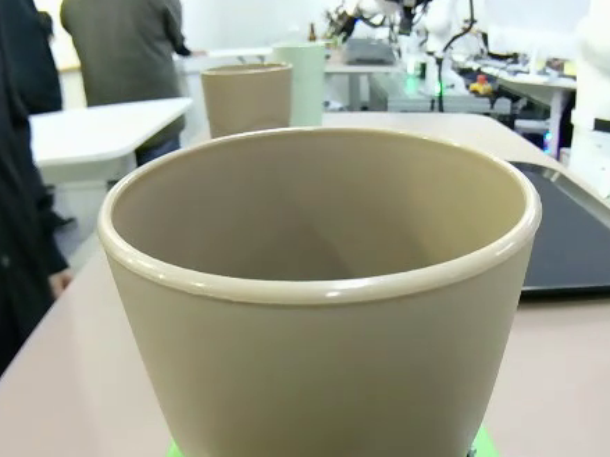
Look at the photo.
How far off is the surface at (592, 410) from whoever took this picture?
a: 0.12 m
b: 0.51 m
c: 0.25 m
c
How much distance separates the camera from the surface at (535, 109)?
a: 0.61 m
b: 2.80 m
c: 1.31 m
b
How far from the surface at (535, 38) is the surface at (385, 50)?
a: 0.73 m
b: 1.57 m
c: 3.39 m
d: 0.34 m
a
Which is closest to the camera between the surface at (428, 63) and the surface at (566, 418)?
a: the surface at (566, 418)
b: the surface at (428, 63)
a
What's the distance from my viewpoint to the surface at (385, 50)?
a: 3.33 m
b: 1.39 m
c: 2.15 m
c
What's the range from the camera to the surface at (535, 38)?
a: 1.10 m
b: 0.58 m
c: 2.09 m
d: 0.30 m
c
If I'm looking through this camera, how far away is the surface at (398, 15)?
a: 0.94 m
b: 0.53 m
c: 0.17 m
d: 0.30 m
a
